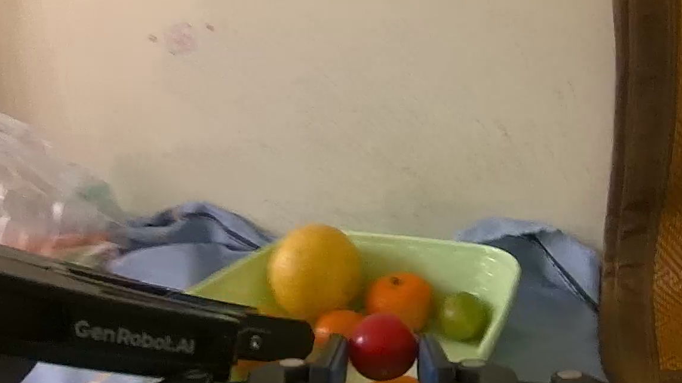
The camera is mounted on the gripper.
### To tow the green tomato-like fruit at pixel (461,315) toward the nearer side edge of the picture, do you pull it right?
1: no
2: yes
2

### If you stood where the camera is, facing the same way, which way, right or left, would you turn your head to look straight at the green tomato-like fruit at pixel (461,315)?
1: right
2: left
1

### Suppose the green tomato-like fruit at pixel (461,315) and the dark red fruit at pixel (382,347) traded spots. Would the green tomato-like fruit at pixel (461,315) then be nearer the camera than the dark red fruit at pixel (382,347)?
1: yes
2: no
1

